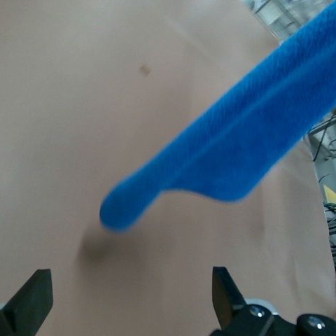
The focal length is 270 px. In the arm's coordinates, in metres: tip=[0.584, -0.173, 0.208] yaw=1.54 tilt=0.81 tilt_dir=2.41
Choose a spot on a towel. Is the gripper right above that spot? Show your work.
Towel: at (253, 139)
Spot straight below the gripper: (43, 297)
Offset right in the image ≈ 0.121 m
Offset up in the image ≈ 0.129 m
Image right, in the arm's axes = (cos(yaw), sin(yaw)) = (cos(1.54), sin(1.54)) = (0.031, 1.000)
Image up, in the arm's axes = (-sin(yaw), cos(yaw)) = (-1.000, 0.031)
Move = offset right * image right + offset up * image up = 0.121 * (0.031, 1.000) + 0.129 * (-1.000, 0.031) = (-0.125, 0.125) m
New position = tip + move = (0.584, -0.173) + (-0.125, 0.125) = (0.459, -0.048) m
Length of the move = sqrt((-0.125)^2 + 0.125^2) = 0.177 m
Lined up (within 0.02 m)? 0.177 >= 0.02, so no
